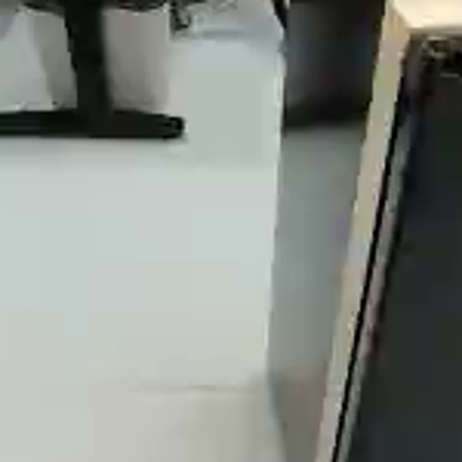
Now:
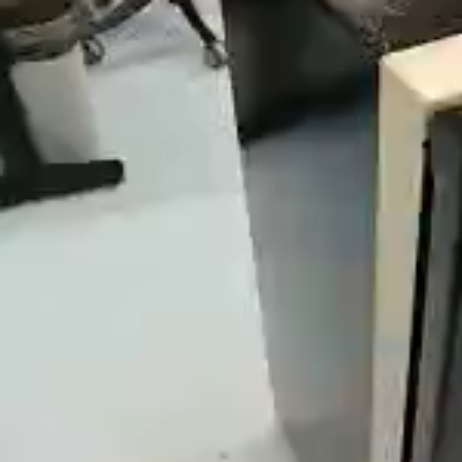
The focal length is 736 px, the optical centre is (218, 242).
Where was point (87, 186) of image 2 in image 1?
[147, 135]
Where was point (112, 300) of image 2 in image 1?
[145, 237]
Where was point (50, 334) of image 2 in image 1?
[84, 253]
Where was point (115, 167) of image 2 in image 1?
[176, 124]
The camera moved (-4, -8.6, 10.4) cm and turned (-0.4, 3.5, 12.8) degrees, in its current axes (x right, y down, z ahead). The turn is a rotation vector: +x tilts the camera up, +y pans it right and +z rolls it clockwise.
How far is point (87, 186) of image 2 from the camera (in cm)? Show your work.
Match in image 1: (147, 135)
Lens distortion: small
Corrected for the turn = (147, 135) rotated by (0.4, -3.5, -12.8) degrees = (79, 152)
Shift in y = 152 - 186 = -34 px
Pixels from centre = 152 - 242 = -90 px
Depth = (focal length · move down - pixels from centre · move ahead) / shift = (736 · (-8.6) - (-90) · 10.4) / (-34) = (-6329.6 - (-936)) / (-34) = -5393.6 / (-34) = 158.6 cm
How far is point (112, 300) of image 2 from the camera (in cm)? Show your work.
Match in image 1: (145, 237)
Lens distortion: small
Corrected for the turn = (145, 237) rotated by (0.4, -3.5, -12.8) degrees = (100, 253)
Shift in y = 253 - 300 = -47 px
Pixels from centre = 253 - 242 = 11 px
Depth = (focal length · move down - pixels from centre · move ahead) / shift = (736 · (-8.6) - 11 · 10.4) / (-47) = (-6329.6 - 114.4) / (-47) = -6444 / (-47) = 137.1 cm
